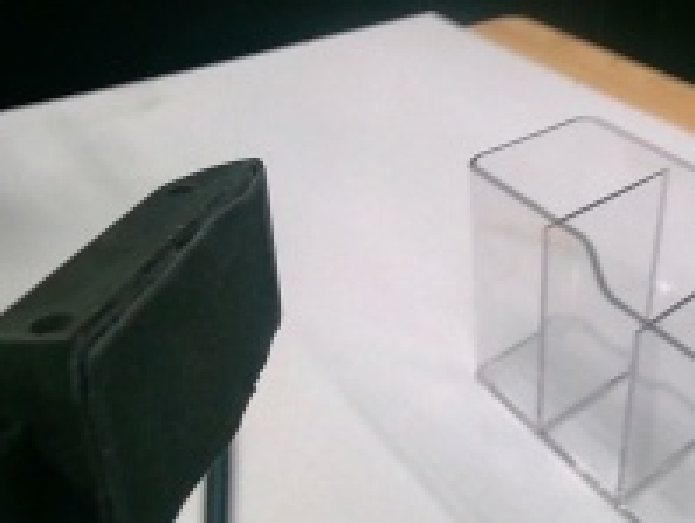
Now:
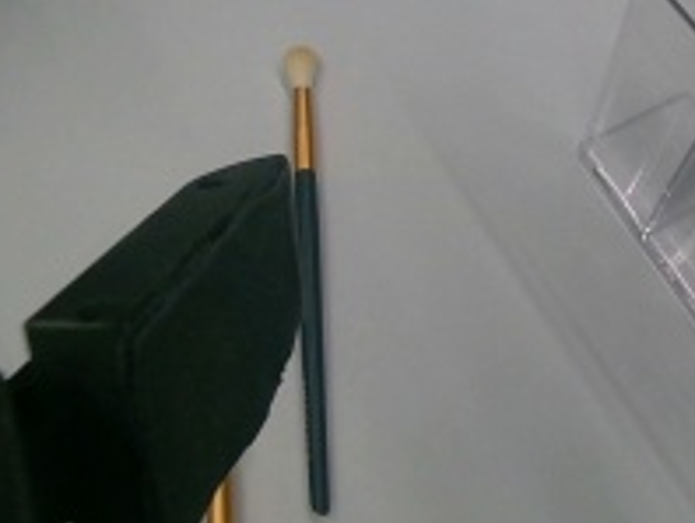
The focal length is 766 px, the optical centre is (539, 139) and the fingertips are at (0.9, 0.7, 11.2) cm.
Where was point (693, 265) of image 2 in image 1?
[591, 449]
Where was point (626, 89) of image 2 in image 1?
[506, 316]
